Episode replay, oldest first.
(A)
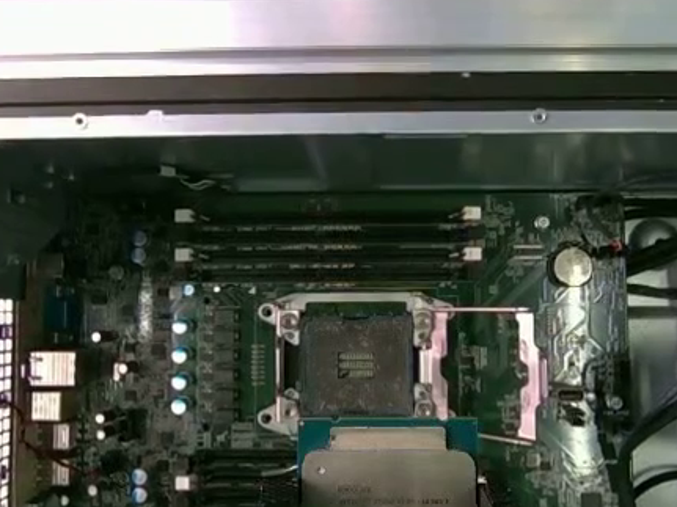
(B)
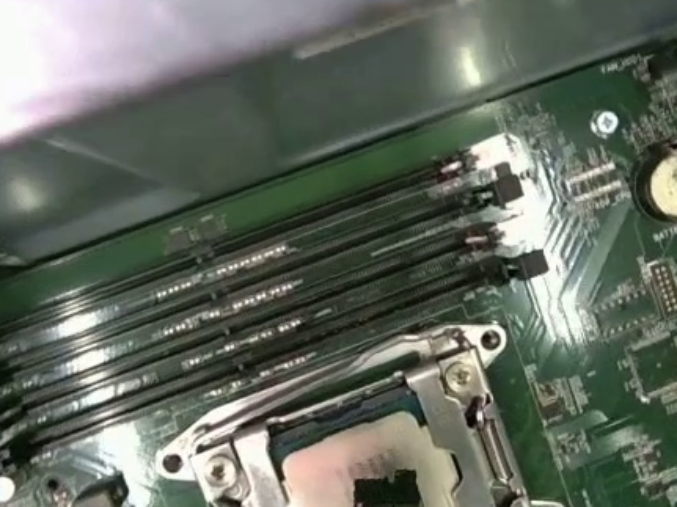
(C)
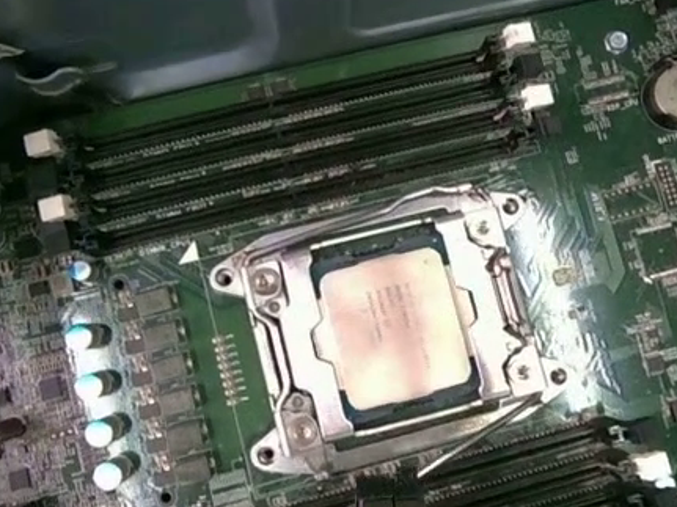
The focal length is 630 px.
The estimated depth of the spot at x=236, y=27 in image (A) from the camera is 0.360m.
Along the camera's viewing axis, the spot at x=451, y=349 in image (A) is 0.325m out.
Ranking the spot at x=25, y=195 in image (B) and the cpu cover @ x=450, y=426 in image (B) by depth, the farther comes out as the cpu cover @ x=450, y=426 in image (B).
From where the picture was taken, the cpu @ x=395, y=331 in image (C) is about 0.187m away.
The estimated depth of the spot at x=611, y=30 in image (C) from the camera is 0.211m.
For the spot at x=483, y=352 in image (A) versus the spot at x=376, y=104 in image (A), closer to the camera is the spot at x=376, y=104 in image (A).
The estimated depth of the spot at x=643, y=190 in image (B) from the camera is 0.174m.
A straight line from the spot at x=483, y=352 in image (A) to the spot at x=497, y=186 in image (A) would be 0.087m long.
